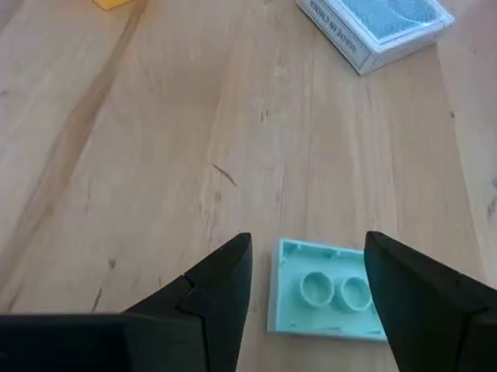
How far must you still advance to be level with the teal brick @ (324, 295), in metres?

0.006 m

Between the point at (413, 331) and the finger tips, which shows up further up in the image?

the finger tips

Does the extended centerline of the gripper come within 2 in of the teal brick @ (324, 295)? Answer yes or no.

yes

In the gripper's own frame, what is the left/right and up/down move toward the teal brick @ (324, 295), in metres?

right 0.007 m, then down 0.025 m

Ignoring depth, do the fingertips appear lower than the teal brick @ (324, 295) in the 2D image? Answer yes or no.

no

